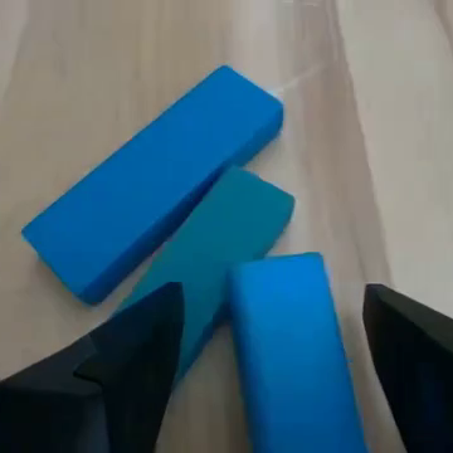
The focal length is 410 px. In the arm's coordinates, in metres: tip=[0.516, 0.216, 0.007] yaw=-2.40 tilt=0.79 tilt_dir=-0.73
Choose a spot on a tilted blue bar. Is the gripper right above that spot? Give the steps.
Tilted blue bar: at (283, 302)
Going straight down, the gripper lands at: (277, 298)
Gap right in the image ~ 0.001 m
Gap up in the image ~ -0.005 m
Image right, in the arm's axes = (cos(yaw), sin(yaw)) = (cos(-2.40), sin(-2.40)) = (-0.737, -0.675)
Image up, in the arm's axes = (-sin(yaw), cos(yaw)) = (0.675, -0.737)
Move = gap right * image right + gap up * image up = 0.001 * (-0.737, -0.675) + (-0.005) * (0.675, -0.737) = (-0.004, 0.003) m
New position = tip + move = (0.516, 0.216) + (-0.004, 0.003) = (0.512, 0.219) m
Length of the move = sqrt((-0.004)**2 + 0.003**2) = 0.005 m
Lined up (within 0.02 m)? 0.005 < 0.02, so yes
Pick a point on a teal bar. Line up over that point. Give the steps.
Teal bar: at (209, 257)
Going straight down, the gripper lands at: (277, 298)
Gap right in the image ~ -0.017 m
Gap up in the image ~ 0.008 m
Image right, in the arm's axes = (cos(yaw), sin(yaw)) = (cos(-2.40), sin(-2.40)) = (-0.737, -0.675)
Image up, in the arm's axes = (-sin(yaw), cos(yaw)) = (0.675, -0.737)
Move = gap right * image right + gap up * image up = -0.017 * (-0.737, -0.675) + 0.008 * (0.675, -0.737) = (0.018, 0.006) m
New position = tip + move = (0.516, 0.216) + (0.018, 0.006) = (0.534, 0.222) m
Length of the move = sqrt(0.018**2 + 0.006**2) = 0.019 m
Lined up already (within 0.02 m)? 0.019 < 0.02, so yes
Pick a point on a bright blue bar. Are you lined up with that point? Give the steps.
Bright blue bar: at (151, 183)
Going straight down, the gripper lands at: (277, 298)
Gap right in the image ~ -0.035 m
Gap up in the image ~ 0.030 m
Image right, in the arm's axes = (cos(yaw), sin(yaw)) = (cos(-2.40), sin(-2.40)) = (-0.737, -0.675)
Image up, in the arm's axes = (-sin(yaw), cos(yaw)) = (0.675, -0.737)
Move = gap right * image right + gap up * image up = -0.035 * (-0.737, -0.675) + 0.030 * (0.675, -0.737) = (0.046, 0.002) m
New position = tip + move = (0.516, 0.216) + (0.046, 0.002) = (0.562, 0.218) m
Length of the move = sqrt(0.046**2 + 0.002**2) = 0.046 m
Lined up (within 0.02 m)? 0.046 >= 0.02, so no
